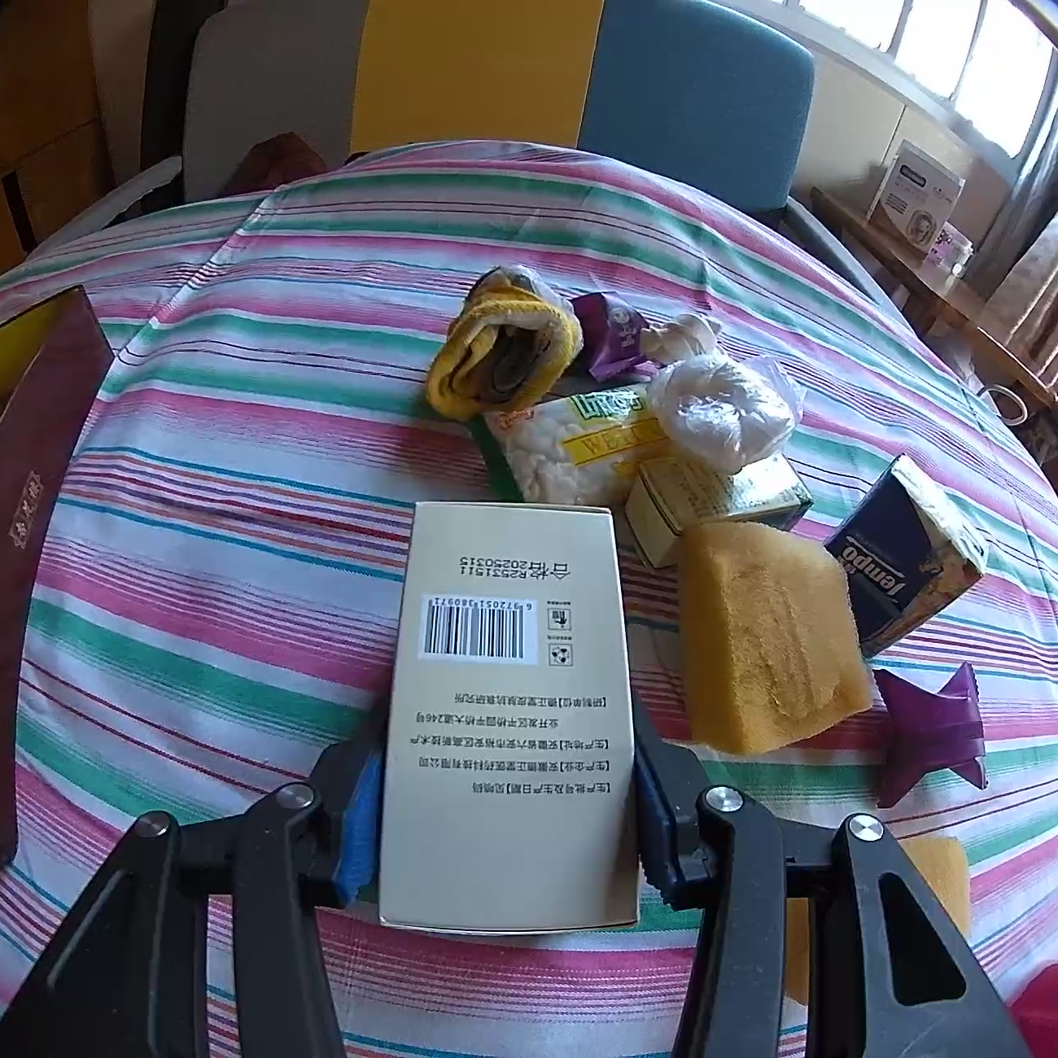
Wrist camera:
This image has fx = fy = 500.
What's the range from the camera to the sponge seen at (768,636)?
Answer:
13.2 cm
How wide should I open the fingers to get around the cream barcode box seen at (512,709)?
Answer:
5.0 cm
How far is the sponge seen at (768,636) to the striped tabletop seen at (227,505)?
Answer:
19.3 cm
